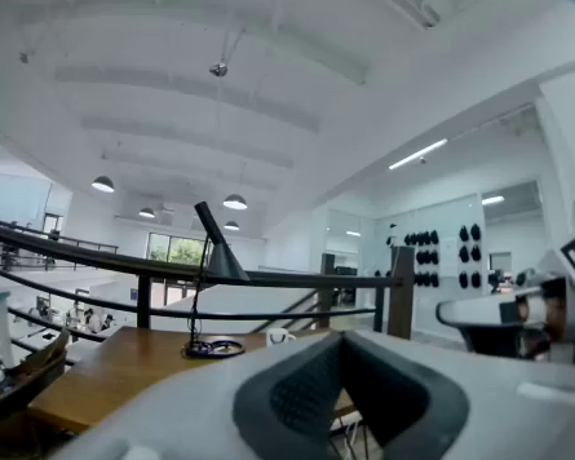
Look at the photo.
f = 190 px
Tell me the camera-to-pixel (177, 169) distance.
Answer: 536 cm
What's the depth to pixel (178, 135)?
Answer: 434 cm
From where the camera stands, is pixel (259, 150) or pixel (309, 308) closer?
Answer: Pixel (309, 308)
